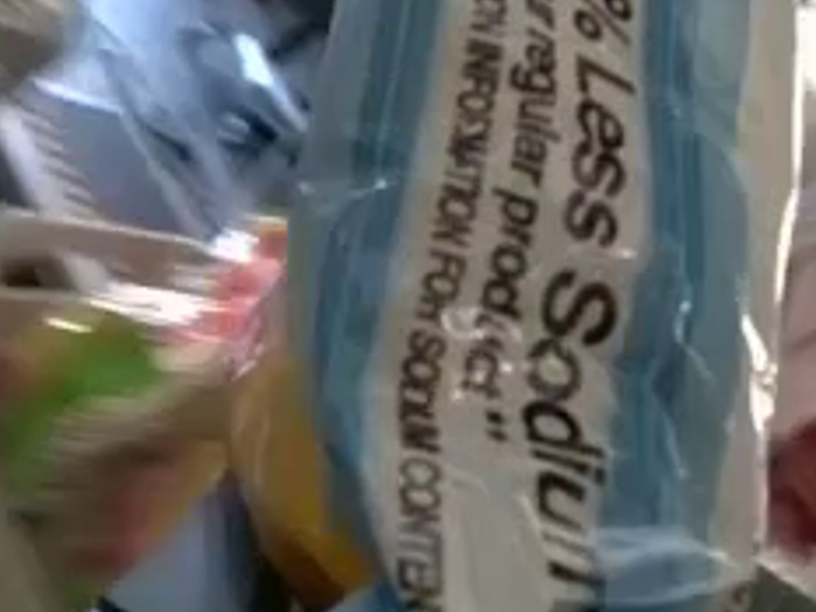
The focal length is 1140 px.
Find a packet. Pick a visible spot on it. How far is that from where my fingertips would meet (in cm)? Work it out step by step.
Where the fingertips would meet: at (419, 510), depth ~ 10.9 cm
Packet: at (502, 403), depth ~ 6.9 cm
Forward = object depth - fingertip depth = 6.9 - 10.9 = -4.0 cm
Right of the fingertips ~ 0.1 cm
Down from the fingertips ~ -1.3 cm
Straight-line distance = sqrt(forward**2 + right**2 + down**2) = sqrt((-4.0)**2 + 0.1**2 + (-1.3)**2) = 4.2 cm
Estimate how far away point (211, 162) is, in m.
3.434
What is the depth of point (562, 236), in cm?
6.9
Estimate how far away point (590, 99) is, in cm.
6.9
